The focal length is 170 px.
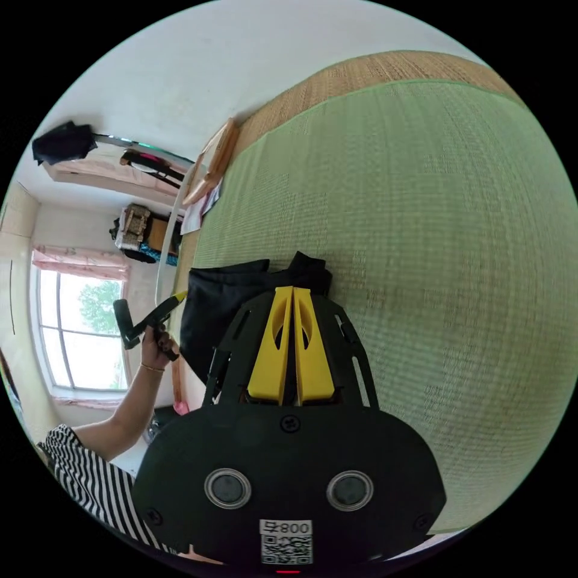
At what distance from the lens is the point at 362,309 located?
0.629ft

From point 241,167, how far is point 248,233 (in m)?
0.296

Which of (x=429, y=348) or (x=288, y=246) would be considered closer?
(x=429, y=348)

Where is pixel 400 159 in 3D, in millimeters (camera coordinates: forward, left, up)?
(157, -145, 182)

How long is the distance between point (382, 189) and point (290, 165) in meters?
0.217

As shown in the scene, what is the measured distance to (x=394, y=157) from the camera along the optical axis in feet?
0.531

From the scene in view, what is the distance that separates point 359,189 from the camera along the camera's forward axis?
0.200 meters

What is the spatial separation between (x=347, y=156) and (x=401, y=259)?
0.627 ft

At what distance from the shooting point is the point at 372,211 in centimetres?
18.9

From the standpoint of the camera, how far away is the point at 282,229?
29.7 centimetres

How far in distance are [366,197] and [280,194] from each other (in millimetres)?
186

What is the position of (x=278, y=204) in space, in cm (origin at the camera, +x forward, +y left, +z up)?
(31.0, 2.8, 18.0)

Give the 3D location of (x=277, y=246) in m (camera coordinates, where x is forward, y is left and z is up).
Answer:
(0.300, 0.028, 0.087)

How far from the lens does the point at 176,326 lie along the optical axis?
713mm

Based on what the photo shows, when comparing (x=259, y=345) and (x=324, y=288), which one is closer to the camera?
(x=259, y=345)

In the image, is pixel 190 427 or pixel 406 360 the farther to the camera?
pixel 406 360

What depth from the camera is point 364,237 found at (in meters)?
0.196

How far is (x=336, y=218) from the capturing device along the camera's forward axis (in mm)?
224

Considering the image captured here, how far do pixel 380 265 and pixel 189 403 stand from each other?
378.4 centimetres

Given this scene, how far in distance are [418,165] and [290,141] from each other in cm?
30.3

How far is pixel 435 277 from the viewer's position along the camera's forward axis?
13.8 centimetres

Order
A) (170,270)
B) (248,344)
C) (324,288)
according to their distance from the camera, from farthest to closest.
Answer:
1. (170,270)
2. (324,288)
3. (248,344)

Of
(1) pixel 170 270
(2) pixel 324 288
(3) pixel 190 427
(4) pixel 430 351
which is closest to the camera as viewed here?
(3) pixel 190 427
